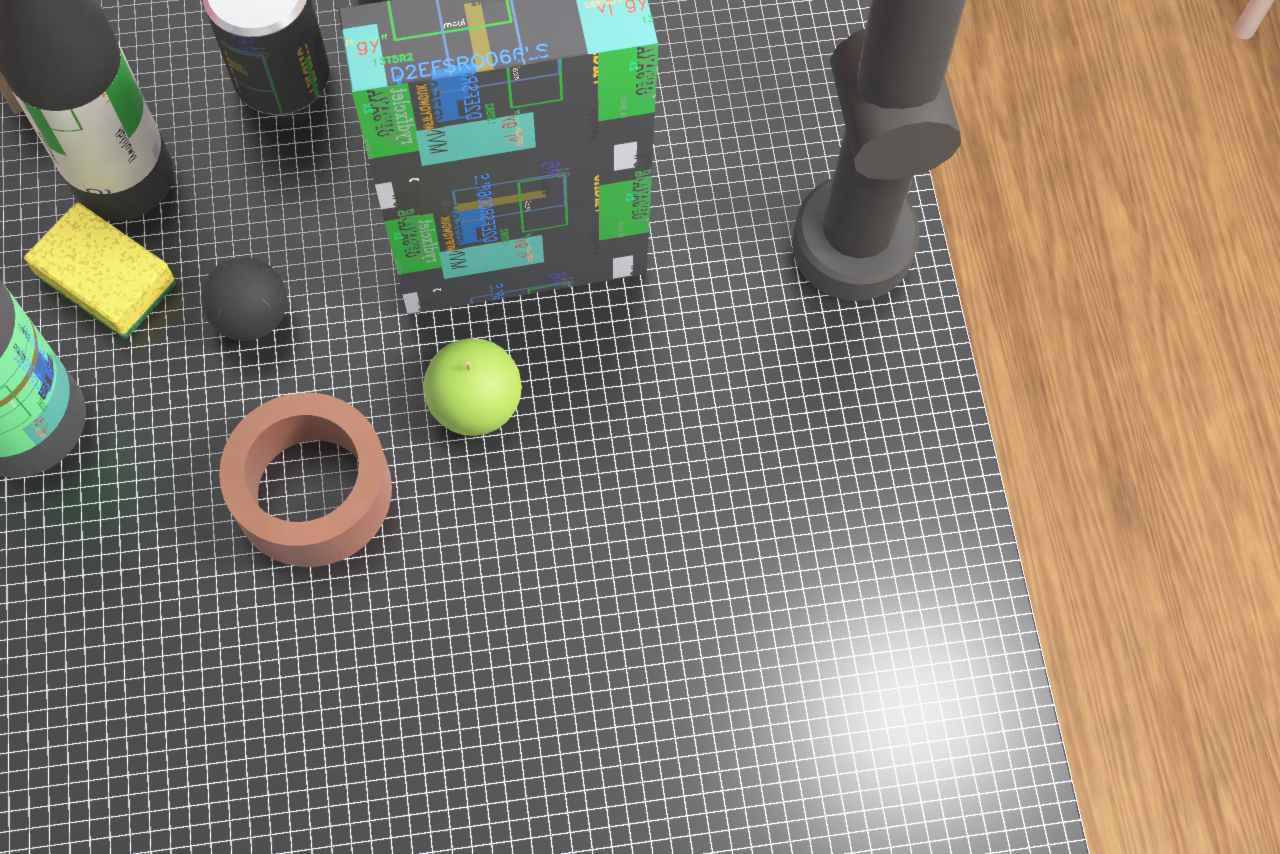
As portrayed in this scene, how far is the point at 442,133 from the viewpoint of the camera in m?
1.020

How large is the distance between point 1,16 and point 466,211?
0.309 meters

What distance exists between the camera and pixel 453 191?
108.5 cm

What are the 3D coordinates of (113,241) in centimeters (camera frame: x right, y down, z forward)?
(-37.4, -13.2, 121.8)

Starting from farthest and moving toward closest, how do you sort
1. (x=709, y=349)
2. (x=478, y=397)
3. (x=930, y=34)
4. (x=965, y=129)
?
(x=965, y=129) → (x=709, y=349) → (x=478, y=397) → (x=930, y=34)

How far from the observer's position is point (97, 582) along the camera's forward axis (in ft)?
3.798

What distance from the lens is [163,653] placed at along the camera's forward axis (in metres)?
1.141

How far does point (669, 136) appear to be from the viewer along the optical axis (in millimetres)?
1293

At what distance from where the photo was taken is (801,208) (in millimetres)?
1236

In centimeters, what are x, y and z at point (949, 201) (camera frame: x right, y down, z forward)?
(41.0, -29.9, 226.8)

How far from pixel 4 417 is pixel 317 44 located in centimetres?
35.9

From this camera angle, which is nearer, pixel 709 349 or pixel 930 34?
pixel 930 34

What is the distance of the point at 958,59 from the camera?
7.708 ft

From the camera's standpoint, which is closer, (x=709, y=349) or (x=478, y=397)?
(x=478, y=397)

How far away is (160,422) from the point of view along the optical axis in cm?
120.1

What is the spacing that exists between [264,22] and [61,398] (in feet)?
0.969

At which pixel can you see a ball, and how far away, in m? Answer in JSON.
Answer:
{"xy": [244, 298], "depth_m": 1.176}

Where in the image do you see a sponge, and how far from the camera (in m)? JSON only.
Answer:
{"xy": [100, 270], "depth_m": 1.209}

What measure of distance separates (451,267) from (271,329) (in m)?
0.137
